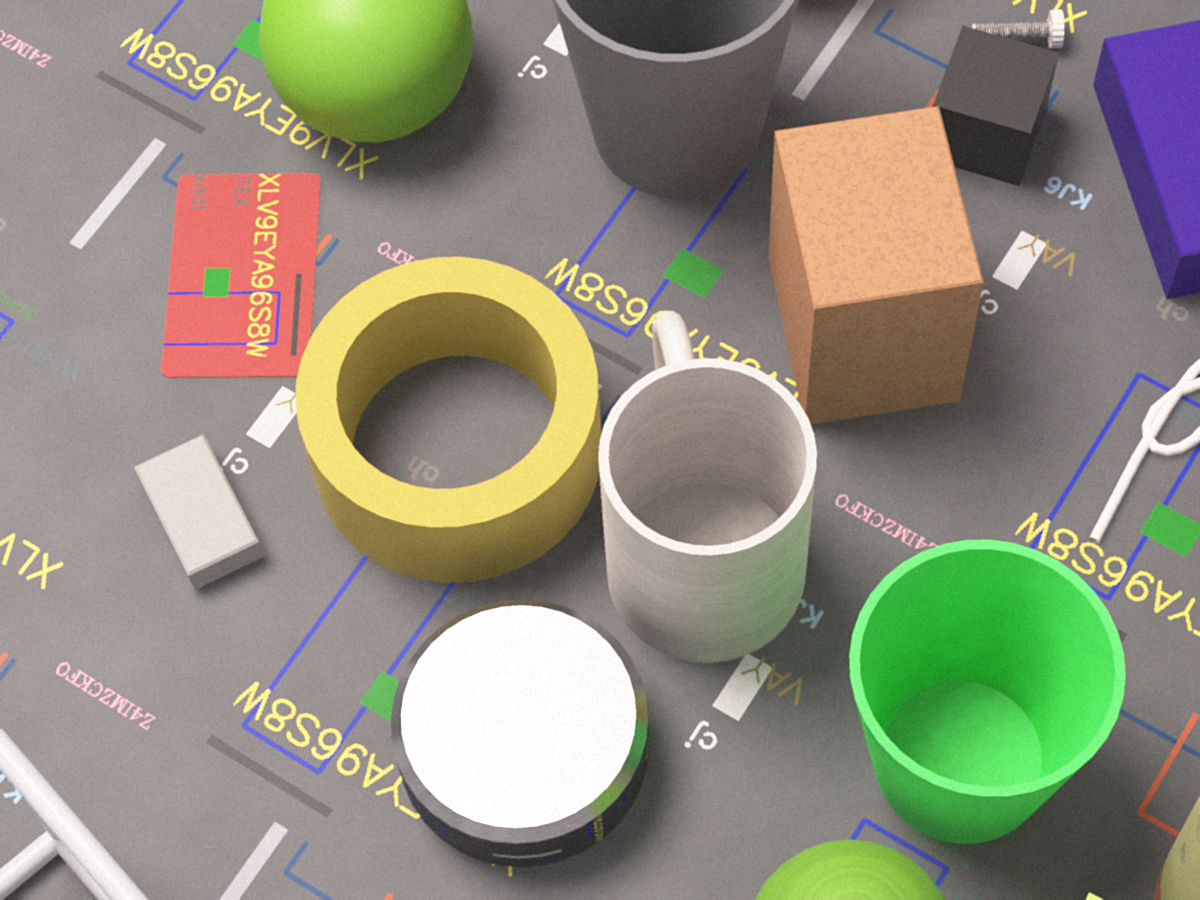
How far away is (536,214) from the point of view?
1.003 meters

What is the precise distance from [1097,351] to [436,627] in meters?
0.259

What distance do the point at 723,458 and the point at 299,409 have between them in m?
0.147

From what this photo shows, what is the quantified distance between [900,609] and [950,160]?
15.8cm

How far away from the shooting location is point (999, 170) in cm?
99.7

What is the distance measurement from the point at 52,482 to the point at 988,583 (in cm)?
33.8

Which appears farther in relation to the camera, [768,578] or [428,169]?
[428,169]

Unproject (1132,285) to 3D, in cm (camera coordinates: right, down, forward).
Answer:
(19.5, -6.0, 98.2)

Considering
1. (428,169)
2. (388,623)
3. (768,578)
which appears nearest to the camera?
(768,578)

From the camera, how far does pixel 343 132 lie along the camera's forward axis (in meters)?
0.985

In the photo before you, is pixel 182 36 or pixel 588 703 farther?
pixel 182 36

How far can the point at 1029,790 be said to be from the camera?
0.808m

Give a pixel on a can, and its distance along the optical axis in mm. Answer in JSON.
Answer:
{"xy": [521, 732], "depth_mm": 877}

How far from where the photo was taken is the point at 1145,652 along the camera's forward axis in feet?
3.018

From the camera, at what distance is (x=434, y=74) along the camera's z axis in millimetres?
973

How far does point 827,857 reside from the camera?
2.732 feet

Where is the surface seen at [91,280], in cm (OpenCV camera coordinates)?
(-18.9, -6.3, 99.7)

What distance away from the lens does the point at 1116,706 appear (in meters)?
0.819
